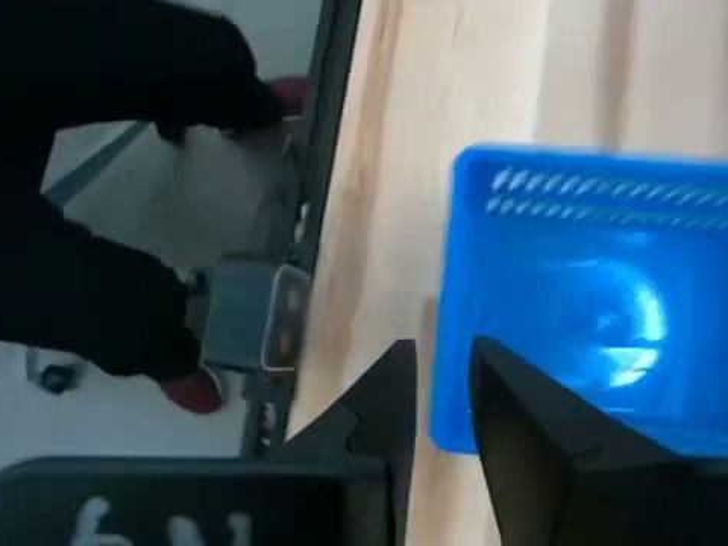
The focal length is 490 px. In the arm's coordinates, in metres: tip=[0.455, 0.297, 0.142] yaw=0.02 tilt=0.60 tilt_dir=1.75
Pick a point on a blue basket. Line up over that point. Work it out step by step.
Blue basket: at (666, 275)
Where the gripper would land: (445, 372)
Gap right in the picture ≈ 0.110 m
Gap up in the picture ≈ 0.049 m
Picture right, in the arm's axes = (cos(yaw), sin(yaw)) = (cos(0.02), sin(0.02)) = (1.000, 0.020)
Picture up, in the arm's axes = (-sin(yaw), cos(yaw)) = (-0.020, 1.000)
Move = gap right × picture right + gap up × picture up = 0.110 × (1.000, 0.020) + 0.049 × (-0.020, 1.000) = (0.109, 0.051) m
Goal = tip + move = (0.455, 0.297) + (0.109, 0.051) = (0.564, 0.348) m
Distance to move = √(0.109² + 0.051²) = 0.120 m
Already lined up (within 0.02 m)? 0.120 ≥ 0.02, so no
